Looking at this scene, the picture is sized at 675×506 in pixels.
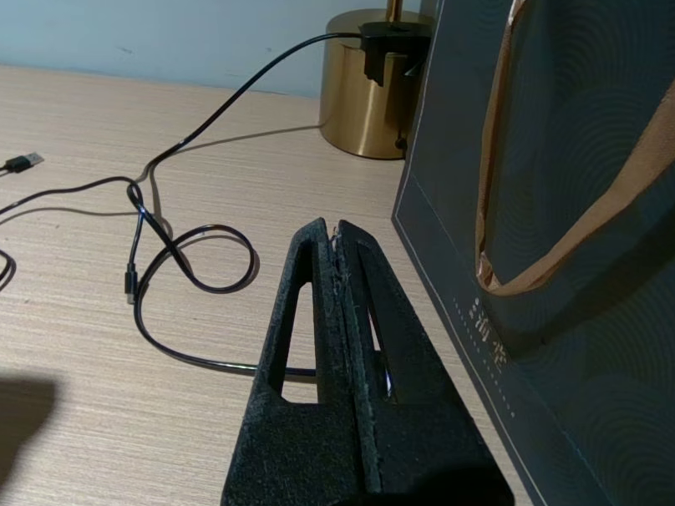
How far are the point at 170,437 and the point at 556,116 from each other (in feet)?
0.86

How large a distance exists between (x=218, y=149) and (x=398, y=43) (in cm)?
19.6

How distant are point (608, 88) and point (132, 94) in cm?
51.8

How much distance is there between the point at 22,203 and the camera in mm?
440

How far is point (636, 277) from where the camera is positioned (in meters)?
0.23

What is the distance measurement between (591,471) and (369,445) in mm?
229

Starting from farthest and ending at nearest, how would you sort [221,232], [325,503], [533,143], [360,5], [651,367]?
1. [360,5]
2. [221,232]
3. [533,143]
4. [651,367]
5. [325,503]

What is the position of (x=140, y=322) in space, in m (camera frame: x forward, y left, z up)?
(0.362, 0.137, -0.048)

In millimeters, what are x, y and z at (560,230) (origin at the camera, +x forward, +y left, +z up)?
(261, -102, 10)

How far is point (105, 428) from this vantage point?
0.30 meters

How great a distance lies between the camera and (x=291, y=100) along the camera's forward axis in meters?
0.62

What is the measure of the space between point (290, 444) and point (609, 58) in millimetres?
214

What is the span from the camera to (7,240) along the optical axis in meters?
0.41

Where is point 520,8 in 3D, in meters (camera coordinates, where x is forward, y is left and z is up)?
(0.250, -0.081, 0.109)

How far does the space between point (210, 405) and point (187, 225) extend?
0.569 feet

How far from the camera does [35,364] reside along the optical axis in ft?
1.08

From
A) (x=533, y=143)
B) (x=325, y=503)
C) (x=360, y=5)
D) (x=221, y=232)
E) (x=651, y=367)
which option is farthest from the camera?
(x=360, y=5)

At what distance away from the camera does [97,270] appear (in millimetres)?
394

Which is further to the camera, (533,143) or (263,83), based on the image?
(263,83)

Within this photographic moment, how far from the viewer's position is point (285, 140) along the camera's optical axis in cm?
55.7

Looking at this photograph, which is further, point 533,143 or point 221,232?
point 221,232

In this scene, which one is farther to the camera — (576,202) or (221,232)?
(221,232)

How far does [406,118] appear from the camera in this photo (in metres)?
0.53
